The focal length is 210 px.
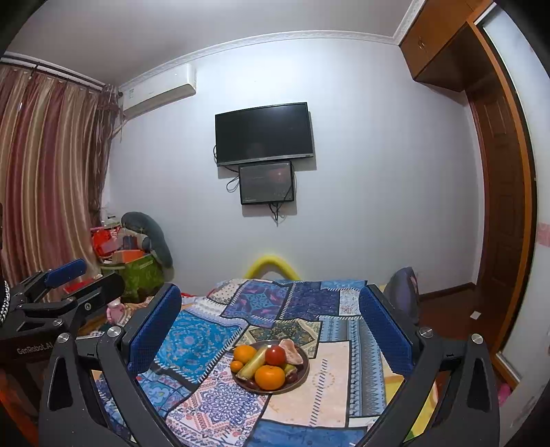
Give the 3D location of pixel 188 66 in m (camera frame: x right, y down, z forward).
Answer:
(-0.712, -1.441, 1.393)

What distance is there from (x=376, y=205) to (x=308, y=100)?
969mm

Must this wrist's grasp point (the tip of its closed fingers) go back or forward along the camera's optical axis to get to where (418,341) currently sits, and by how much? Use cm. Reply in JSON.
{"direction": "back", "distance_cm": 6.9}

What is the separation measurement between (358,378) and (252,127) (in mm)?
1581

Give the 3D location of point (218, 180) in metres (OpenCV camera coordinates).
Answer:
(-0.395, -0.374, 1.628)

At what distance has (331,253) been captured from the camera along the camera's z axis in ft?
5.143

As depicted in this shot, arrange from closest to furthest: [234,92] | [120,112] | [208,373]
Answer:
[208,373]
[234,92]
[120,112]

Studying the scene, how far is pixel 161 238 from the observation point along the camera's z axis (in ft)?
5.471

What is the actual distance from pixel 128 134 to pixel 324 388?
2465mm

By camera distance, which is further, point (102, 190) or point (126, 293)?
point (102, 190)

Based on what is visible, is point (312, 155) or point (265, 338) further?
point (312, 155)

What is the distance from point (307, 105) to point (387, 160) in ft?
2.431

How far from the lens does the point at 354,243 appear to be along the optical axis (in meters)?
1.530

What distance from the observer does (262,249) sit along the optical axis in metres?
1.646

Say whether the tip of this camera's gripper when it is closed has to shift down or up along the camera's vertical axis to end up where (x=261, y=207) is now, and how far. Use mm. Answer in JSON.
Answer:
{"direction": "up", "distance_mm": 188}

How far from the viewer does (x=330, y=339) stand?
0.554 metres

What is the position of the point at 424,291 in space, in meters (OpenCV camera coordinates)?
(1.419, 0.579, 1.487)

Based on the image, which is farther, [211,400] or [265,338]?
[265,338]

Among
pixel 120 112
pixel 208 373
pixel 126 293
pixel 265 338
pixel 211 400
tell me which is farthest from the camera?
pixel 120 112

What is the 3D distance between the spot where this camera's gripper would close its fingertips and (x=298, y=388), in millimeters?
415

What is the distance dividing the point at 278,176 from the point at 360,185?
0.614m

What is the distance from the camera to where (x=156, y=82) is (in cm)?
145.7

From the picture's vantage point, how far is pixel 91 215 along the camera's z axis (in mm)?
1552

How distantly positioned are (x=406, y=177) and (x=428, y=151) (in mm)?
356

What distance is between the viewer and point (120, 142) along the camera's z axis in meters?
1.734

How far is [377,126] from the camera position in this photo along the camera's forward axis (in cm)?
137.6

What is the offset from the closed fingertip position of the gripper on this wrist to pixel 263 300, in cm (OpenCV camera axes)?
(-2.2, 24.8, 67.1)
